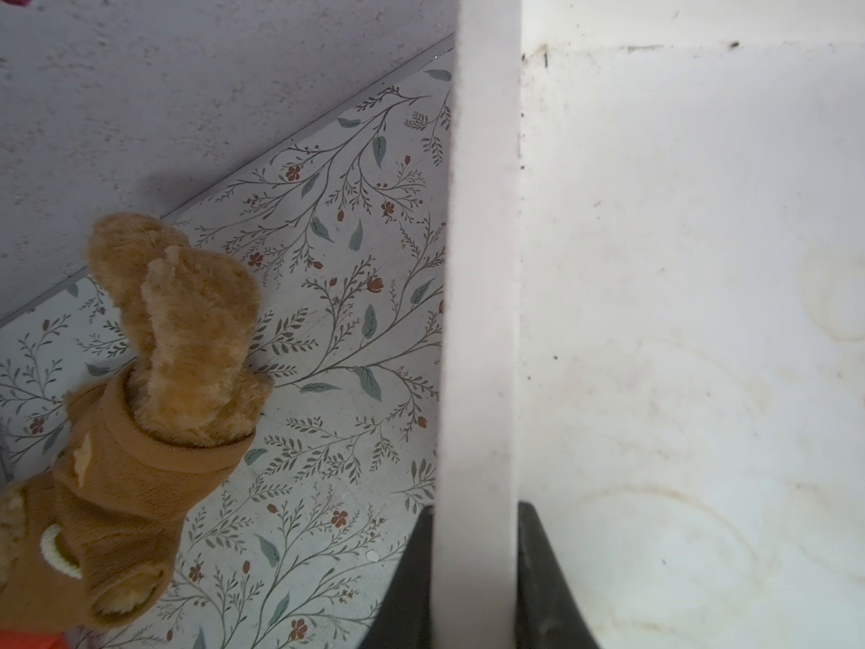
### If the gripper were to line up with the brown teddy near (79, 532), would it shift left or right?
Left

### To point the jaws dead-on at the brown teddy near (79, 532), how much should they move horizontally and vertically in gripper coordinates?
Left: 276 mm and down: 151 mm

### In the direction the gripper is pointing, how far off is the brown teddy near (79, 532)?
99 mm

